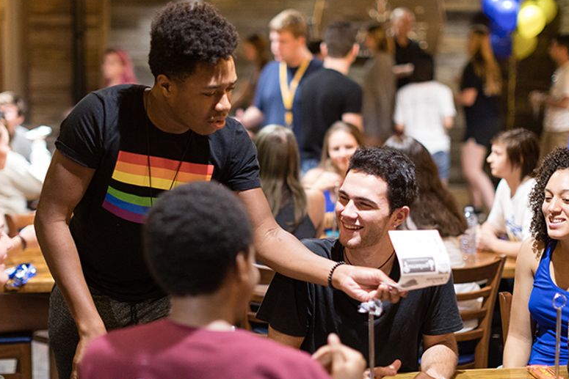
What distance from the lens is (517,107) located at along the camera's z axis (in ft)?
34.3

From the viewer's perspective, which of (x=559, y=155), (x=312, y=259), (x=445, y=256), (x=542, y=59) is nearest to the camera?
(x=445, y=256)

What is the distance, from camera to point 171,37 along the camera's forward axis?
2269 mm

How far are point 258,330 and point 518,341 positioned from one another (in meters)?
1.33

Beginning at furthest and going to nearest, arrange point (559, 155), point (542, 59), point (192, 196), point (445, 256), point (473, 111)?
point (542, 59) → point (473, 111) → point (559, 155) → point (445, 256) → point (192, 196)

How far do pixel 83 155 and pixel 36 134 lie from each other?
4.24 meters

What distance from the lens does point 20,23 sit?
8.52 m

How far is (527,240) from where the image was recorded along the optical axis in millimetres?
3164

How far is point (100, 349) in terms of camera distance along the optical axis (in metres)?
1.39

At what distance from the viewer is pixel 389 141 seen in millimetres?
4756

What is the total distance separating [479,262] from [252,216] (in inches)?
76.7

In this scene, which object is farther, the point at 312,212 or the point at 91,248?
the point at 312,212

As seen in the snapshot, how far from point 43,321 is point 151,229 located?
8.64ft

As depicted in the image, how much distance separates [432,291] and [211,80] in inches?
35.9

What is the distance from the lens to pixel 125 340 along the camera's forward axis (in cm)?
137

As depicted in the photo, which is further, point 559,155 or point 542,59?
point 542,59

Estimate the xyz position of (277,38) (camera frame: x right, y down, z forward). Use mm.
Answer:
(-44, -993, 6293)

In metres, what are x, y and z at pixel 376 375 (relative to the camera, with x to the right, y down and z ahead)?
(0.23, 0.47, 2.41)

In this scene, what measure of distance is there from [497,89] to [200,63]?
6.93m

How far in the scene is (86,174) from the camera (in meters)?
2.42

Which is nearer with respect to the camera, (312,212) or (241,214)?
(241,214)

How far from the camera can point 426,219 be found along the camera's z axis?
160 inches

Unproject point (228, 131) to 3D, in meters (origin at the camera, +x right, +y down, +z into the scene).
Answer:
(-0.15, -0.16, 2.58)
